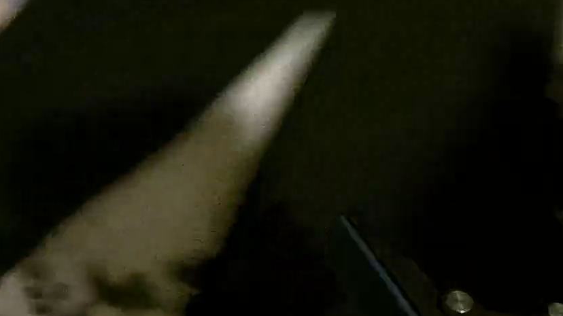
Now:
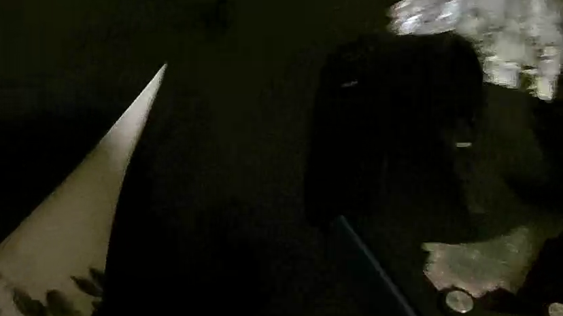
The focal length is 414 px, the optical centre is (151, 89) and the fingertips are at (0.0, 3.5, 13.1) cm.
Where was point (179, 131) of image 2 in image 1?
[310, 104]
